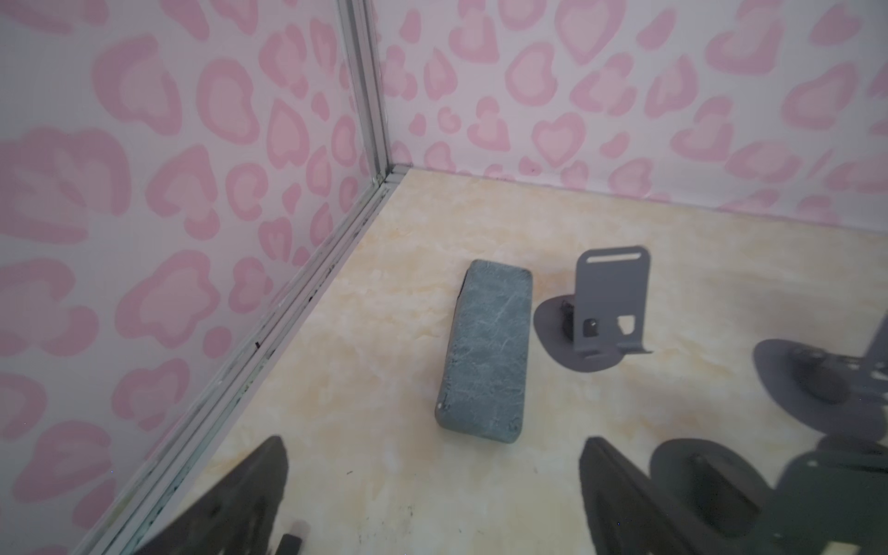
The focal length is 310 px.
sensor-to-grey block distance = 0.237 meters
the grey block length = 0.158 meters
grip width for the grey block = 0.067 meters
